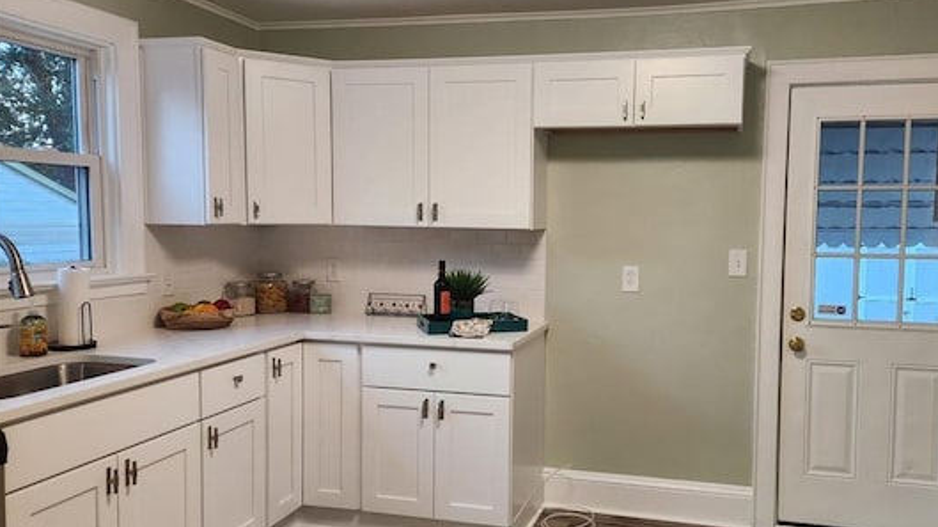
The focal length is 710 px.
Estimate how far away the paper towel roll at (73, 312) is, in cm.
259.6
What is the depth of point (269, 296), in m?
3.607
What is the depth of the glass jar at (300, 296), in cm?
364.8
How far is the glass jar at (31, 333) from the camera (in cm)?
248.8
